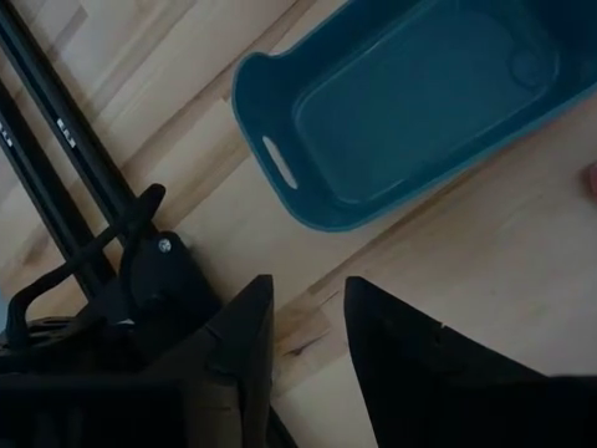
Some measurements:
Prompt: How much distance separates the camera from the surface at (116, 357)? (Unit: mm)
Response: 212 mm.

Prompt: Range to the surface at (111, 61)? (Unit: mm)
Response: 304 mm.

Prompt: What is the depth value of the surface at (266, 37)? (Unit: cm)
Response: 26.1 cm.

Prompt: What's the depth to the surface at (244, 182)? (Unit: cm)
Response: 27.0 cm.

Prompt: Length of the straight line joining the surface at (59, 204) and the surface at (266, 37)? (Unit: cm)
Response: 20.7 cm.

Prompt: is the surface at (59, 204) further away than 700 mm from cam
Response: No.

